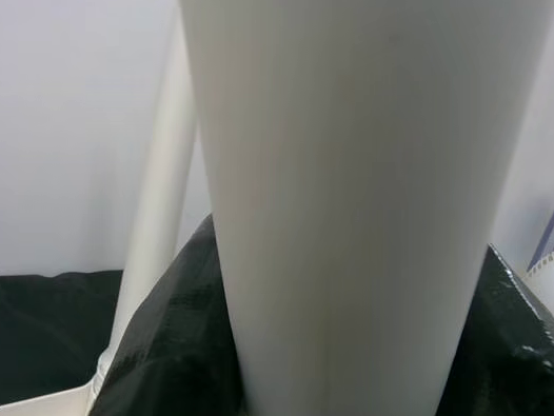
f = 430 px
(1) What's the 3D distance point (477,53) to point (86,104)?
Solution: It's about 45.9 cm.
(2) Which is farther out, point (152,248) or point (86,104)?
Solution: Point (86,104) is more distant.
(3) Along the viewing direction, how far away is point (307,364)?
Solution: About 5.6 cm.
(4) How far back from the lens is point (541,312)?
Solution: The depth is 5.9 cm.
